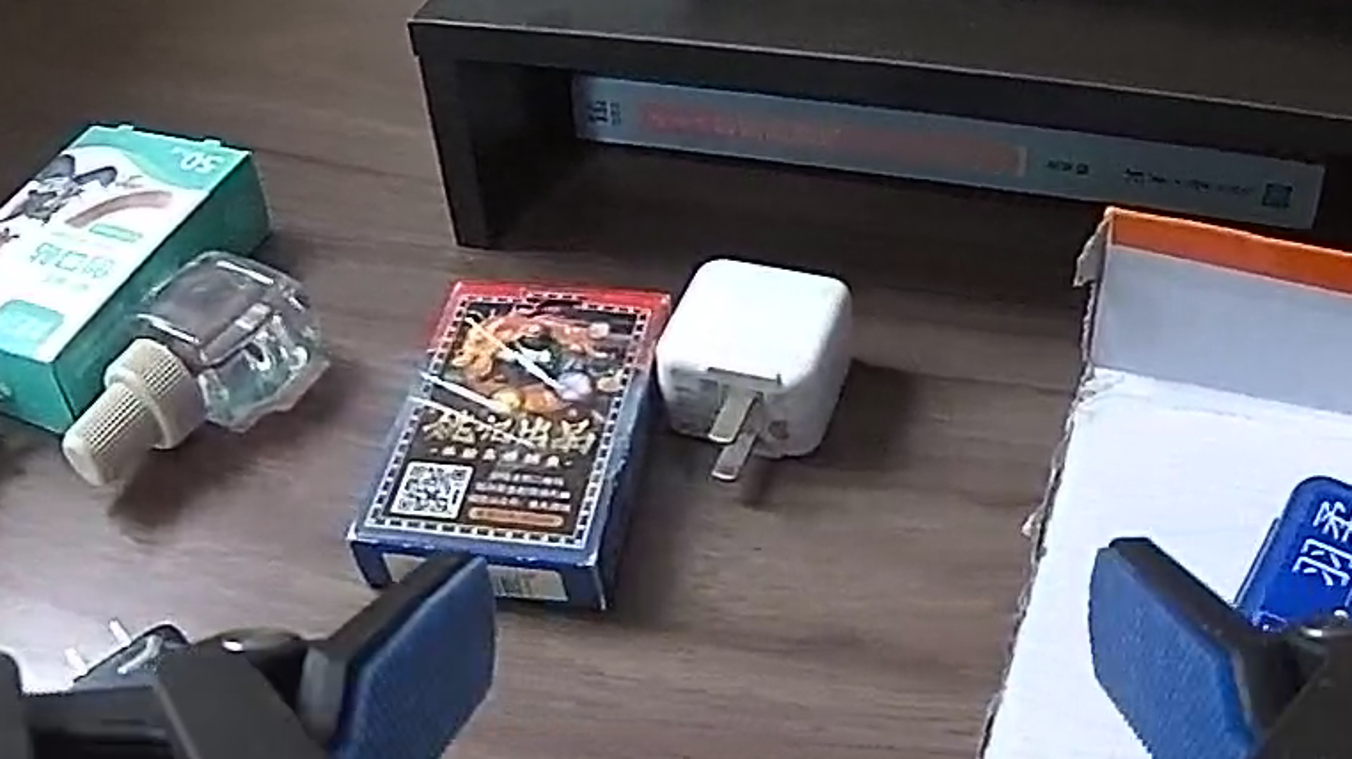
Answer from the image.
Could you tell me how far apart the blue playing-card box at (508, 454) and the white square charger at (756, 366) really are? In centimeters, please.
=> 6.2
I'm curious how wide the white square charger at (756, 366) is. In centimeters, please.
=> 4.5
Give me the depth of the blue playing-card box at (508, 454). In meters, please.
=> 0.297
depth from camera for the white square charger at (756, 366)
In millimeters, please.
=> 309
